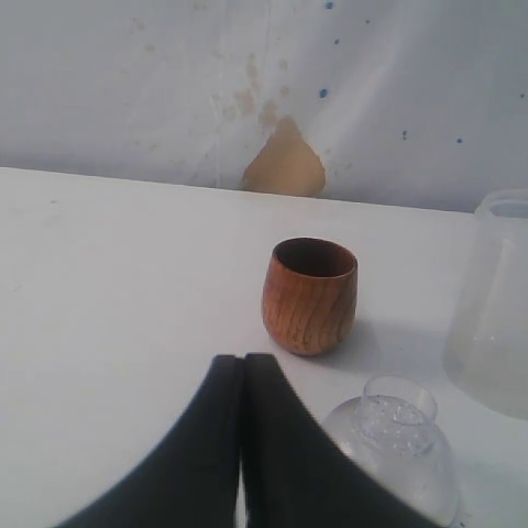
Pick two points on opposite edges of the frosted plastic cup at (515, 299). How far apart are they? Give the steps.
True span ≈ 16.1 cm
Opposite edges: (515, 190), (515, 417)
Span in pixels = 417 − 190 = 227 px
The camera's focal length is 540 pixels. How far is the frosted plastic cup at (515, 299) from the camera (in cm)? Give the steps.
Depth = focal length × true span / span in pixels = 540 × 16.1 / 227 = 38.3 cm
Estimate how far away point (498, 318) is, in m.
0.367
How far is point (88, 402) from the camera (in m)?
0.374
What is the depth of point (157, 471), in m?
0.072
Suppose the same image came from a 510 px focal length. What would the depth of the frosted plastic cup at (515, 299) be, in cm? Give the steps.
Depth = focal length × true span / span in pixels = 510 × 16.1 / 227 = 36.2 cm
